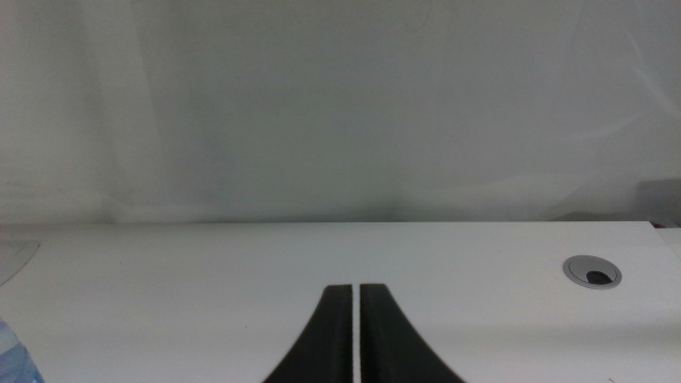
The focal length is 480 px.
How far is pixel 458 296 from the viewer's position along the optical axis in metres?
0.491

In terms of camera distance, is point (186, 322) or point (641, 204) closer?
point (186, 322)

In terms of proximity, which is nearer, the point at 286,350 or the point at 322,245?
the point at 286,350

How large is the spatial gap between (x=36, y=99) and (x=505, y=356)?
1.907ft

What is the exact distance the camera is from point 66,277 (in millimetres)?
563

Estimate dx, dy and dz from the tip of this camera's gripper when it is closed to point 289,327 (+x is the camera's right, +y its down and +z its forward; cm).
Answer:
(-5.0, 9.7, 35.0)

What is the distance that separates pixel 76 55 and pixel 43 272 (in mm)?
256

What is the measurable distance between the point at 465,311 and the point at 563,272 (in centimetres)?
12.7

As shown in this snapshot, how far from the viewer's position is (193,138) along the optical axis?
59.4 centimetres

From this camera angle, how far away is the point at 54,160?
614 millimetres

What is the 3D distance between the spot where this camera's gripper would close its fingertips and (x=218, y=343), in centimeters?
37.4

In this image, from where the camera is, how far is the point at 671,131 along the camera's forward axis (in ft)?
1.935

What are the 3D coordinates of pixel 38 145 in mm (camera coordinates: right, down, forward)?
(-369, -61, 603)

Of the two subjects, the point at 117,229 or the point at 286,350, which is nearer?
the point at 286,350

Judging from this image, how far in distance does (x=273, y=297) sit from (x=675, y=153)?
527mm

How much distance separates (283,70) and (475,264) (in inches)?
12.08

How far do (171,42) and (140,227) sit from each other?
25.6cm

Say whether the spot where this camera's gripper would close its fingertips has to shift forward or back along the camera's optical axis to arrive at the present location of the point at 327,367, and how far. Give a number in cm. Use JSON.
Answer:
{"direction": "back", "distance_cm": 4.0}

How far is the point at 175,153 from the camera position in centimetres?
60.4

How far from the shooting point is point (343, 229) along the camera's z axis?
2.016 feet

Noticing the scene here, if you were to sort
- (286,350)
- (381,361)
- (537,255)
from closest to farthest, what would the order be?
1. (381,361)
2. (286,350)
3. (537,255)

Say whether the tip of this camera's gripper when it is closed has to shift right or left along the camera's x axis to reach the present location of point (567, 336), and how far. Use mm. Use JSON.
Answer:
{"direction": "right", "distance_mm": 204}

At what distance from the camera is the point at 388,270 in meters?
0.536

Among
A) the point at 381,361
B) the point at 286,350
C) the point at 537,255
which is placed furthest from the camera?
the point at 537,255

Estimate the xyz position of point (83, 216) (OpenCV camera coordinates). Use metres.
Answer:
(-0.342, 0.031, 0.659)

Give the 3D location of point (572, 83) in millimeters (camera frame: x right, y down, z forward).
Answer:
(275, -127, 555)

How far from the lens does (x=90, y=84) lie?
55.8 centimetres
